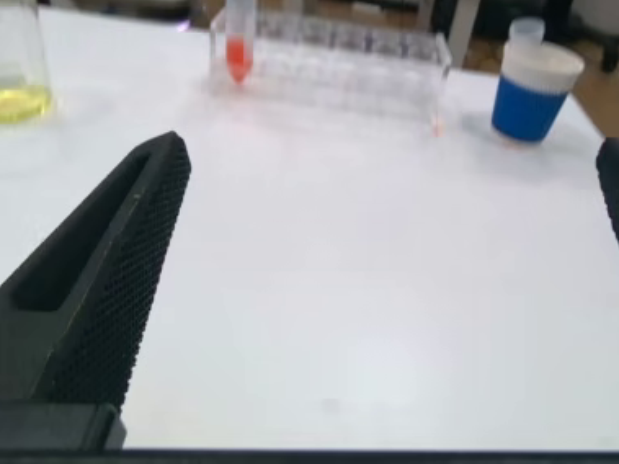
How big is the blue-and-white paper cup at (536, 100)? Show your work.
True size ≈ 9.9 cm
Endpoints: (529, 140), (547, 44)
Apparent size = sqrt((547 - 529)^2 + (140 - 44)^2) = 98 px
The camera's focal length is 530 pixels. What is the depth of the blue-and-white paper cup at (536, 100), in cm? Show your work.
Distance from the camera = focal length * true size / apparent size = 530 * 9.9 / 98 = 53.5 cm
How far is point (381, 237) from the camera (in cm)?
40.2
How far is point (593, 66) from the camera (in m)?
3.057
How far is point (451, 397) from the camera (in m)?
0.298
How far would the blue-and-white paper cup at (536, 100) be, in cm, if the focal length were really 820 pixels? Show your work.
Distance from the camera = focal length * true size / apparent size = 820 * 9.9 / 98 = 82.8 cm
